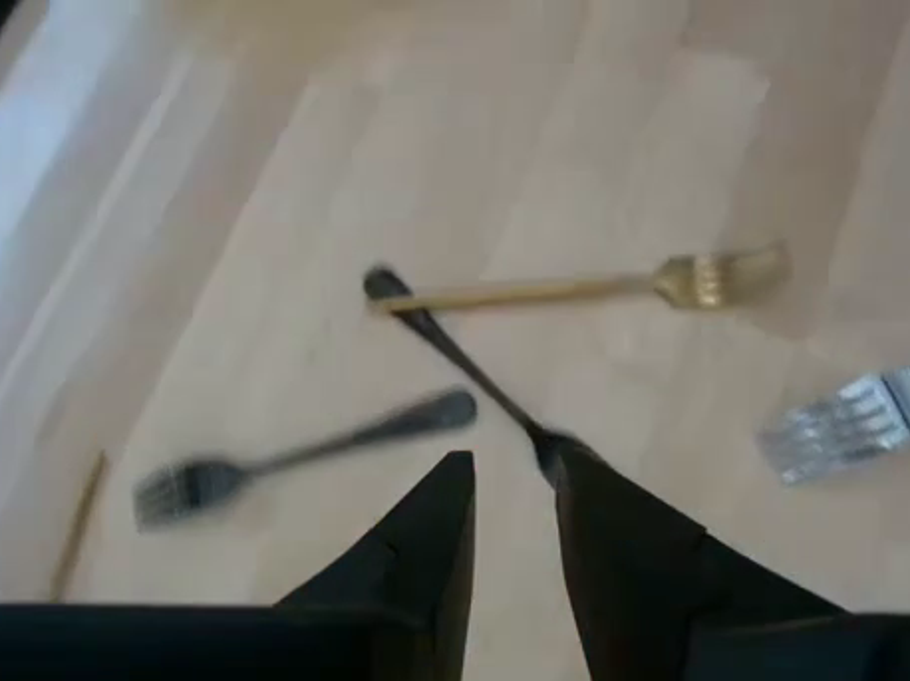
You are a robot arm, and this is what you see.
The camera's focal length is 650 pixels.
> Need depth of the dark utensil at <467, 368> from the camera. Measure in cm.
29.6 centimetres
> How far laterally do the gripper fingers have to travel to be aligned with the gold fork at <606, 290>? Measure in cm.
Right: 6.0 centimetres
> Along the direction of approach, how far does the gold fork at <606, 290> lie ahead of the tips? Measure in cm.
19.1 centimetres
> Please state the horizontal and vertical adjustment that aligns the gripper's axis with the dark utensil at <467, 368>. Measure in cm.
Left: 0.4 centimetres, down: 4.7 centimetres
